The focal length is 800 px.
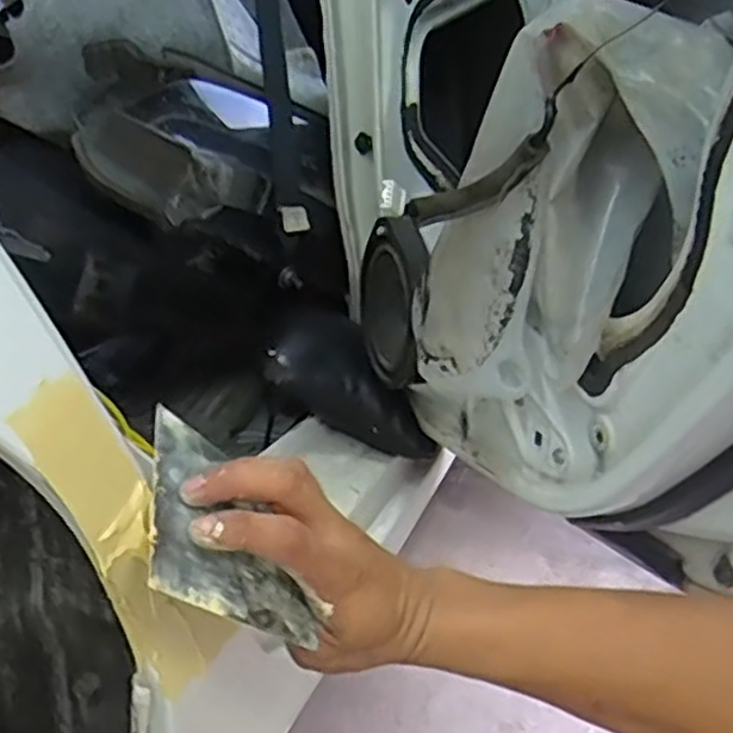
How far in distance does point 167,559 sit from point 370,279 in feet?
2.075

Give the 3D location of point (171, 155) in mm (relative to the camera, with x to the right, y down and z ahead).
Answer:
(-228, -246, 930)

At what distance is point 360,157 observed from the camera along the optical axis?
1037 mm

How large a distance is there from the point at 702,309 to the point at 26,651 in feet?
1.492

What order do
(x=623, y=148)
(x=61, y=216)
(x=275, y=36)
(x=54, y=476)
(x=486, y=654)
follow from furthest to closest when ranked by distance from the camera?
(x=275, y=36) > (x=61, y=216) > (x=623, y=148) > (x=486, y=654) > (x=54, y=476)

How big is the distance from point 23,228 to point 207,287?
257mm

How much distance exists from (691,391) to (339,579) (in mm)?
239

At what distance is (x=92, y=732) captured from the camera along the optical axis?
19.84 inches

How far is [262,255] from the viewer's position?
103.6 cm

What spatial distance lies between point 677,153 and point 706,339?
113mm

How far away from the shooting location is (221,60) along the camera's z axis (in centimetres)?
111.3

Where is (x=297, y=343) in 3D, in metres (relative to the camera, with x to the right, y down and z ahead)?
(-0.080, -0.026, 0.919)

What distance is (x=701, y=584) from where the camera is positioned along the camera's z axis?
2.070ft

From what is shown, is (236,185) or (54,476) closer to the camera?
(54,476)

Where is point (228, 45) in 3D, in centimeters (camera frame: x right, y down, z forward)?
(-19.6, -45.6, 113.1)

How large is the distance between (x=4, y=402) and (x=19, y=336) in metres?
0.023

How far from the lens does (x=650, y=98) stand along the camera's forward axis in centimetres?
49.8

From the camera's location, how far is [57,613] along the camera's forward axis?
471 millimetres

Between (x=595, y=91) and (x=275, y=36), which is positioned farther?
(x=275, y=36)

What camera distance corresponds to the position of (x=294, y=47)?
1260mm

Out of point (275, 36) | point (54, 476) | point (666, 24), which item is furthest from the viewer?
point (275, 36)

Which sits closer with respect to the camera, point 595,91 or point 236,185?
point 595,91

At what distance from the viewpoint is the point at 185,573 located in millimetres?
342
